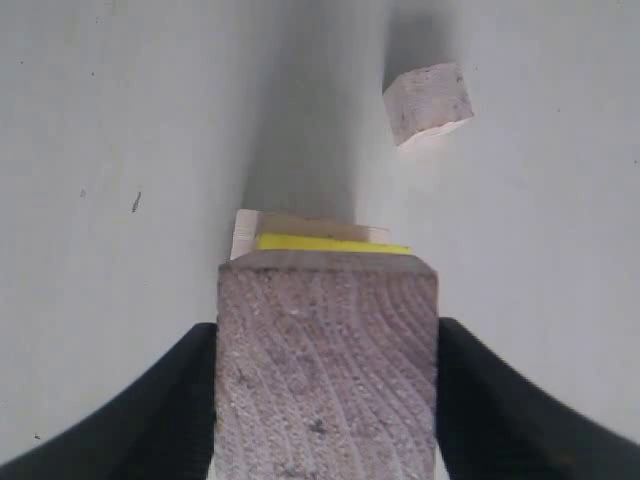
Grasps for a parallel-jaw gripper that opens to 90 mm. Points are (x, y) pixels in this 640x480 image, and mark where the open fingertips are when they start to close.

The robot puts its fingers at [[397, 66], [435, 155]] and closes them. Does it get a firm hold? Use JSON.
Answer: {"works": true}

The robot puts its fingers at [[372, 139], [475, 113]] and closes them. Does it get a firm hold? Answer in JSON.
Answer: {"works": true}

